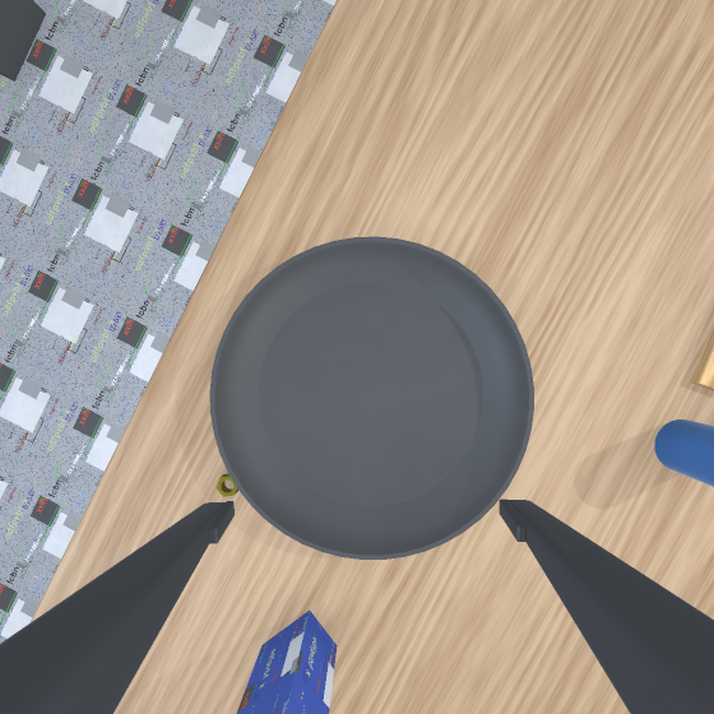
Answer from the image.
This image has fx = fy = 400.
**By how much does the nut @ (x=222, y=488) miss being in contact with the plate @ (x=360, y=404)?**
0.016 m.

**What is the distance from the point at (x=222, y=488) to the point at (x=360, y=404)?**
0.130 m.

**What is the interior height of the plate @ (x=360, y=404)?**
0.029 m.

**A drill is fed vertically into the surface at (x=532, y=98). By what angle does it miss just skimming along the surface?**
90 degrees.

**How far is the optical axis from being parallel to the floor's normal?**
3 degrees.

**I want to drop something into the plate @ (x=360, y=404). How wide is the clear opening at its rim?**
0.230 m.

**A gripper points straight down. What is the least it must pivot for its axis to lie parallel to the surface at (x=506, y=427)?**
44 degrees.

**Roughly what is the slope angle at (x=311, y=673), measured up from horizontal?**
90 degrees.

